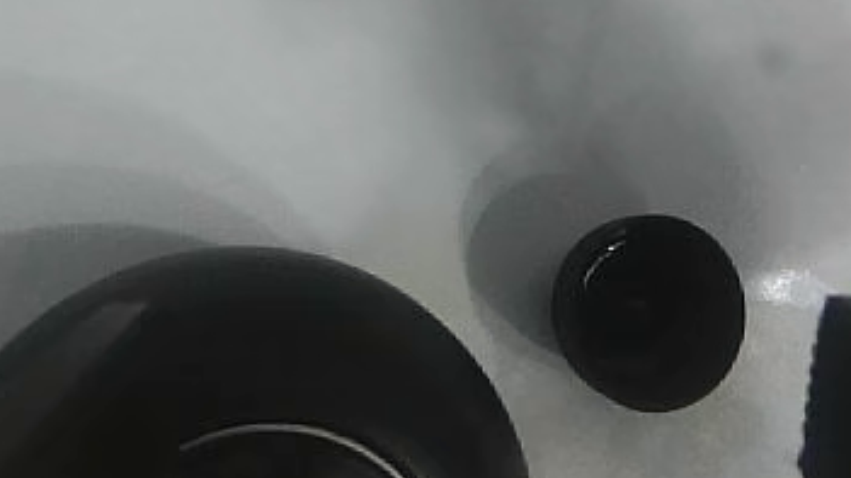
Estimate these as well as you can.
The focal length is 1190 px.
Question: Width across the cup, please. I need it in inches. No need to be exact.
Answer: 2 inches.

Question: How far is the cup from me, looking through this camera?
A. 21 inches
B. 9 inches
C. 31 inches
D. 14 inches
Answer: D

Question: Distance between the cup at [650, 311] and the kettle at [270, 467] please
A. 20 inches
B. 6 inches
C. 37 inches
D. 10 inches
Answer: B

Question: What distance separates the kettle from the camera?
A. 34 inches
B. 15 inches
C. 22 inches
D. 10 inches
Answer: D

